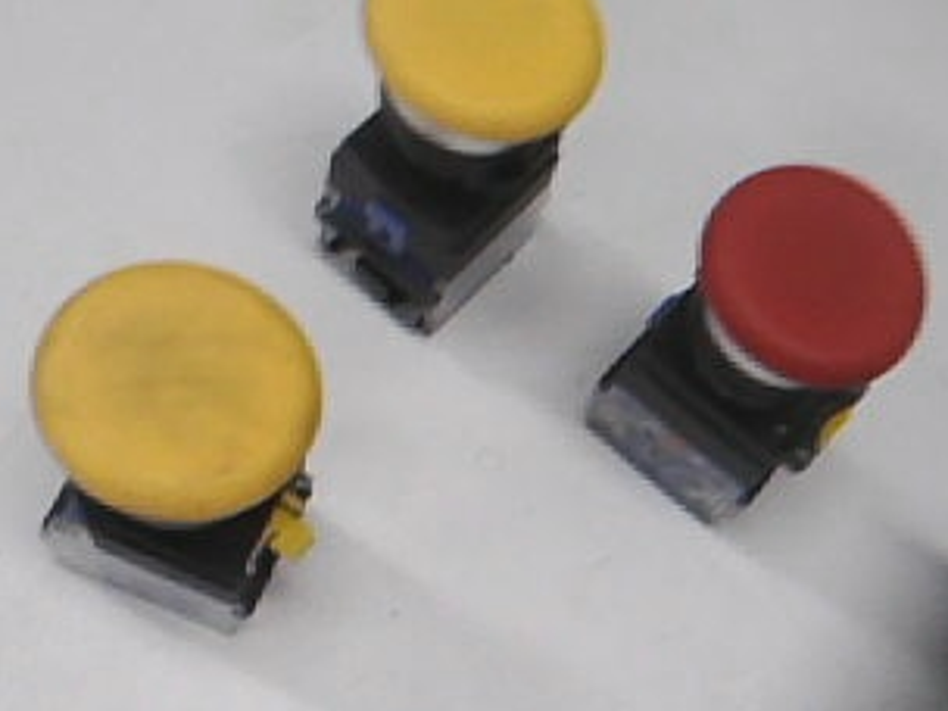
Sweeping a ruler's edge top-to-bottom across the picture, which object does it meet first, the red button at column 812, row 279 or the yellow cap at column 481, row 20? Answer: the yellow cap
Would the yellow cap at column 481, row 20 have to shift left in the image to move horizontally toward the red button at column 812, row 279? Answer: no
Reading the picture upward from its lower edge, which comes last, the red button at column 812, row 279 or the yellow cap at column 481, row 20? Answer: the yellow cap
